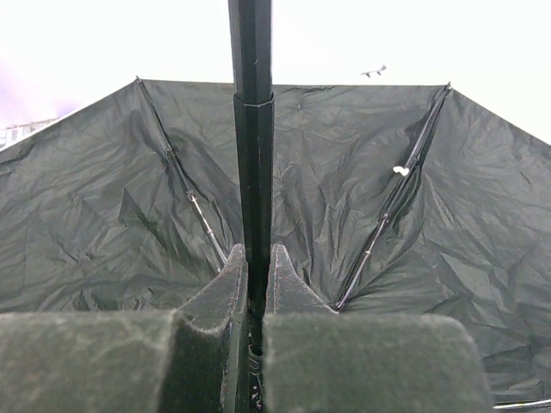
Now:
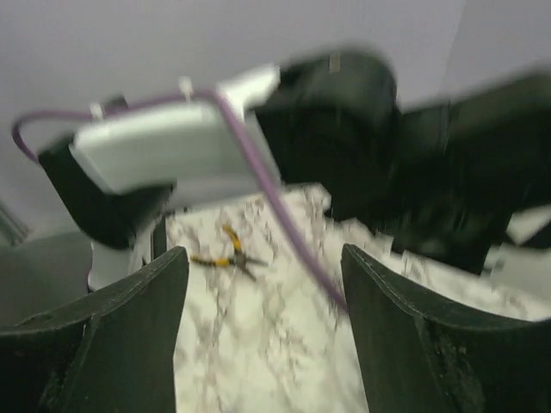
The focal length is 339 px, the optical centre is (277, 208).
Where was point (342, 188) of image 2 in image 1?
moved
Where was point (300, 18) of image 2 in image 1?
out of view
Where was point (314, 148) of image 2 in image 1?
out of view
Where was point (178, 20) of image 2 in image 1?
out of view
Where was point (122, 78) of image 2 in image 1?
out of view
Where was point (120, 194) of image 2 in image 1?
out of view
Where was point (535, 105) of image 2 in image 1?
moved
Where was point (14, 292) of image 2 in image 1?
out of view
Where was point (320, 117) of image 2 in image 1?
out of view
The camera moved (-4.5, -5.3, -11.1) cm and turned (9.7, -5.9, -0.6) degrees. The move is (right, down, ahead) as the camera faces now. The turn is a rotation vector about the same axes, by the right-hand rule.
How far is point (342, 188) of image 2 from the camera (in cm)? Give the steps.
Same point in image 1: it moved, so can't triangulate
Estimated depth ~ 18.9 cm
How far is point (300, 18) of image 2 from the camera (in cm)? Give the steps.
Same point in image 1: out of view, so can't triangulate
Estimated depth ~ 62.5 cm
